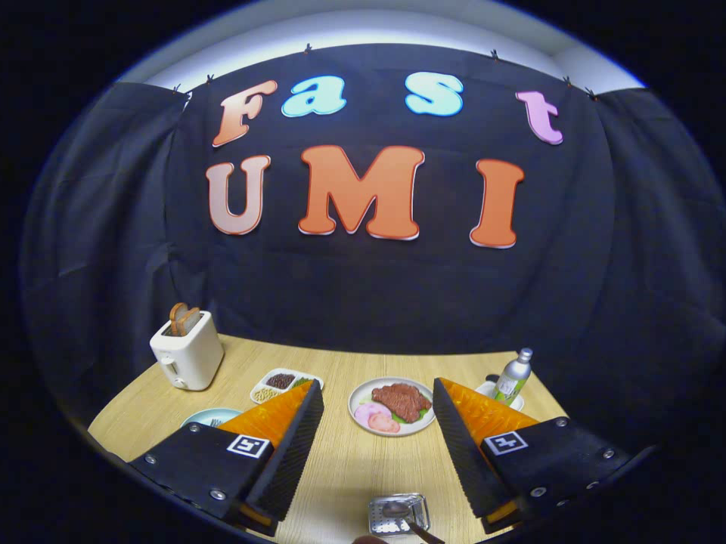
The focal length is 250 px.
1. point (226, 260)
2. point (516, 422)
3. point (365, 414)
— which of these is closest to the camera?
point (516, 422)

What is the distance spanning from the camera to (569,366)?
68.3 cm

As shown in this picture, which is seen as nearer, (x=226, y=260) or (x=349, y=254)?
(x=349, y=254)

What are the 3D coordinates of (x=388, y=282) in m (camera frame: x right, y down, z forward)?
(0.076, 0.035, 0.741)

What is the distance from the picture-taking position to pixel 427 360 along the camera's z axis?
0.686 metres

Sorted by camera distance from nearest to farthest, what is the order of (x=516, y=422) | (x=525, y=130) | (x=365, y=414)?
(x=516, y=422) → (x=365, y=414) → (x=525, y=130)

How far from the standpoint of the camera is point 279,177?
2.301ft

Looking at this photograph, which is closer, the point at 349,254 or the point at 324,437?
the point at 324,437

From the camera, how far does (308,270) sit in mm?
781

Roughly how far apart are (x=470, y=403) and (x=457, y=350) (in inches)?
30.57

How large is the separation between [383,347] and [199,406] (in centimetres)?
62.6

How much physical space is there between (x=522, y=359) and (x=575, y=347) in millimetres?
626

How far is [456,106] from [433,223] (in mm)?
438

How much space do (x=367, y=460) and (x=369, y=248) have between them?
0.616m

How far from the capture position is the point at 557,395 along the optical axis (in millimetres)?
677

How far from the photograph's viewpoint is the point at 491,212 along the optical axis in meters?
0.621

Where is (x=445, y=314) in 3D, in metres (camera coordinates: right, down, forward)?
(0.261, 0.154, 0.744)

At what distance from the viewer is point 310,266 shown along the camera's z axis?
0.776 meters

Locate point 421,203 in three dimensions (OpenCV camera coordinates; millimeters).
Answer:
(160, -220, 653)

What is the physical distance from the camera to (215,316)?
3.130 ft

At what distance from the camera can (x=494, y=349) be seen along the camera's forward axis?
0.757 m

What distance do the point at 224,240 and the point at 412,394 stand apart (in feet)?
2.746

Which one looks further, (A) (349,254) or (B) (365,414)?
(A) (349,254)
